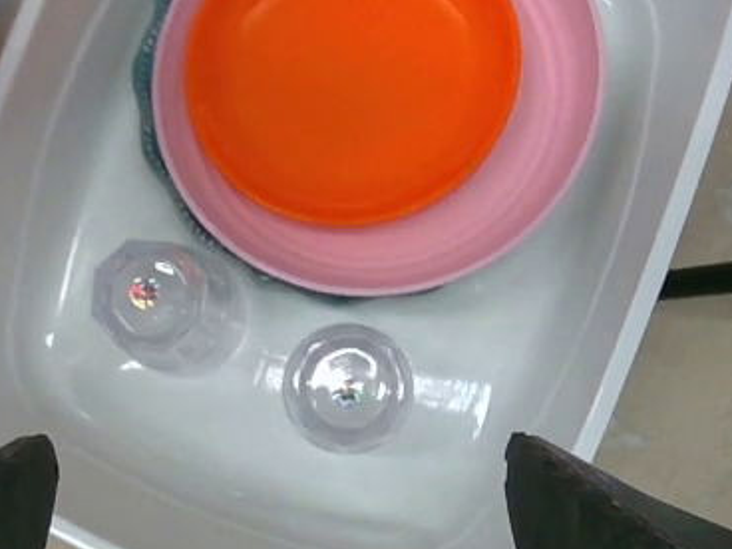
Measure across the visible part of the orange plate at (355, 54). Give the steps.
Physical span ~ 15.0 cm
Opposite edges: (185, 65), (520, 65)
Span in the image = 520 - 185 = 335 px
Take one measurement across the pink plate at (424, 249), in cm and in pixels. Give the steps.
Physical span ~ 19.8 cm
Opposite edges: (154, 83), (601, 83)
Span in the image = 601 - 154 = 447 px
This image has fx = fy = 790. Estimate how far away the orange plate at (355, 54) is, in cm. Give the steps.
Distance = focal length * physical span / span in the image = 790 * 15.0 / 335 = 35.4 cm
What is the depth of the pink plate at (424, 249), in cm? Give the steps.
Distance = focal length * physical span / span in the image = 790 * 19.8 / 447 = 35.0 cm
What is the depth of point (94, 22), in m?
0.365
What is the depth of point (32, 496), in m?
0.138
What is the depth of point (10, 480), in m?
0.127
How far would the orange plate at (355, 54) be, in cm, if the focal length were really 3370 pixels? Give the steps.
Distance = focal length * physical span / span in the image = 3370 * 15.0 / 335 = 150.9 cm
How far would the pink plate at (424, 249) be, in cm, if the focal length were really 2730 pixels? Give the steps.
Distance = focal length * physical span / span in the image = 2730 * 19.8 / 447 = 120.9 cm
